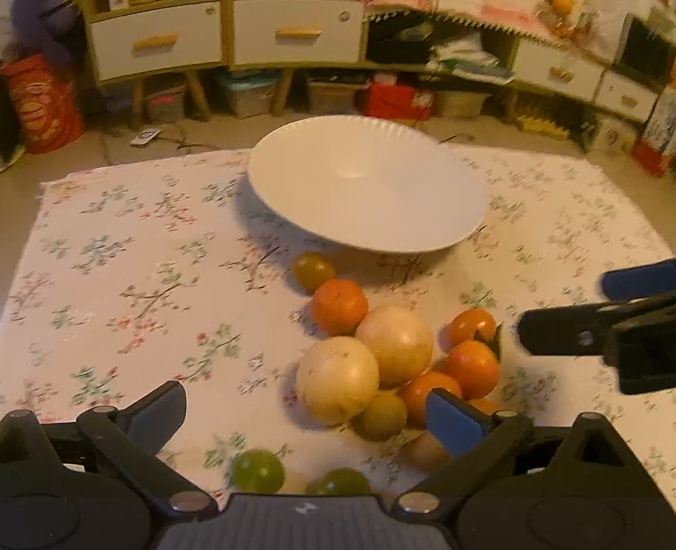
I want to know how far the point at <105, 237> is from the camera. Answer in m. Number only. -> 0.298
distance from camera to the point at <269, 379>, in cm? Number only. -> 23.8
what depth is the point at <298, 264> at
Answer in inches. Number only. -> 11.1
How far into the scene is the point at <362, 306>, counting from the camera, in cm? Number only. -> 25.5
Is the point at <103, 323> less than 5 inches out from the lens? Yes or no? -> No
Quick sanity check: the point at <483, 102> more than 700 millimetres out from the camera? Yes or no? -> Yes
